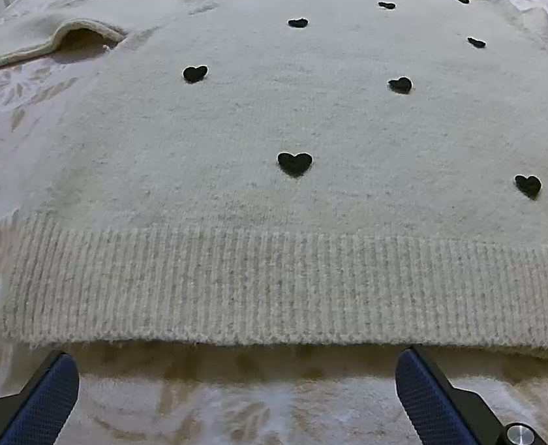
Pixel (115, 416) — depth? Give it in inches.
6.1
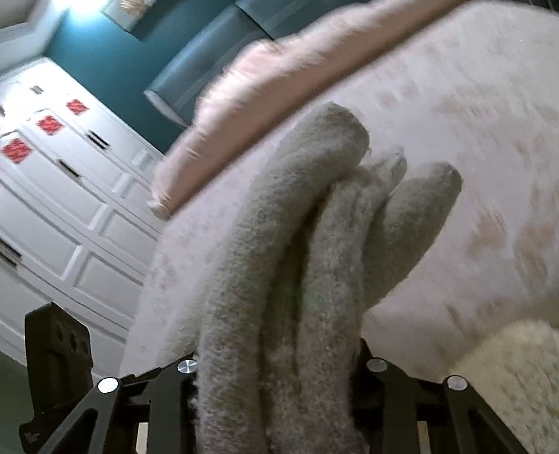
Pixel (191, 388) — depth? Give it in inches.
2.8
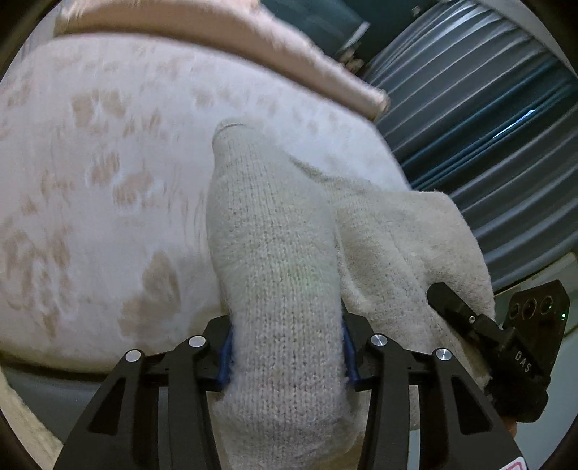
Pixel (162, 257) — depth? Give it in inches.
9.0
